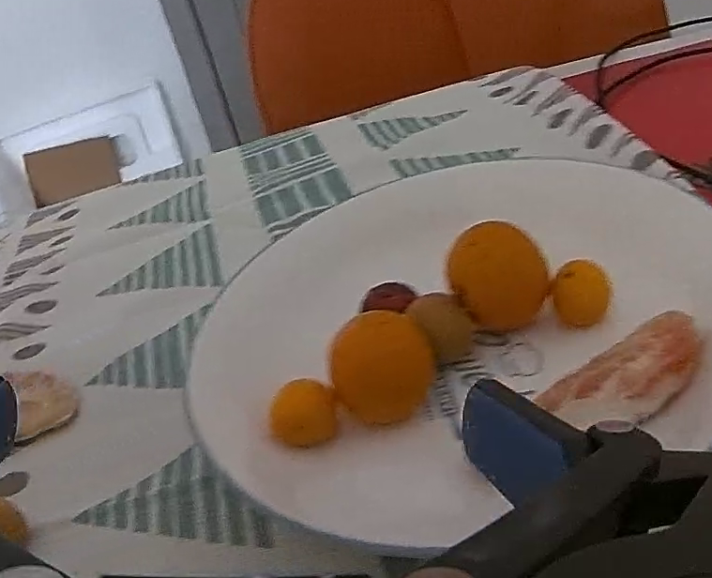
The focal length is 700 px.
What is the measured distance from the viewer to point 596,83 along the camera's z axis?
1.574 feet

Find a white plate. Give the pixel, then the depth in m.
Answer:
(637, 196), 0.274 m

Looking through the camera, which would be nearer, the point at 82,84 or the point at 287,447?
the point at 287,447

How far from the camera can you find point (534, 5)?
734 millimetres

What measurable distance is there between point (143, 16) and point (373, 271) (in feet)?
4.85

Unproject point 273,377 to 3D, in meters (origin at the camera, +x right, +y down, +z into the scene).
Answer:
(-0.030, 0.033, 0.257)

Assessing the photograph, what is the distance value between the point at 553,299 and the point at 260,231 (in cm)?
19.0

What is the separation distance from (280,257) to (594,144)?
18.9 cm

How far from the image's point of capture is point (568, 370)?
0.807 feet

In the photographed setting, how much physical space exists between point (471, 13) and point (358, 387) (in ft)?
2.07

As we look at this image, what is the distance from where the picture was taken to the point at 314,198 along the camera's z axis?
16.15 inches

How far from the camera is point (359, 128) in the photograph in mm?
495

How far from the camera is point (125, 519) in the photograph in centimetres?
23.7

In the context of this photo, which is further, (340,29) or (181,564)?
(340,29)

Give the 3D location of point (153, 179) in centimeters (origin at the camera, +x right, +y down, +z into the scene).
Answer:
(-15.3, -8.3, 51.3)

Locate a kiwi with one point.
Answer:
(441, 323)

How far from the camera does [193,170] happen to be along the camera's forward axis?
507 mm

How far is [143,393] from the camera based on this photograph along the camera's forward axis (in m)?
0.29

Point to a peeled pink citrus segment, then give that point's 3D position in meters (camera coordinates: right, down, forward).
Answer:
[629,364], at (0.086, 0.025, 0.207)

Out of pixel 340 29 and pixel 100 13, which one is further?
pixel 100 13

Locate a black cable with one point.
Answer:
(675,158)
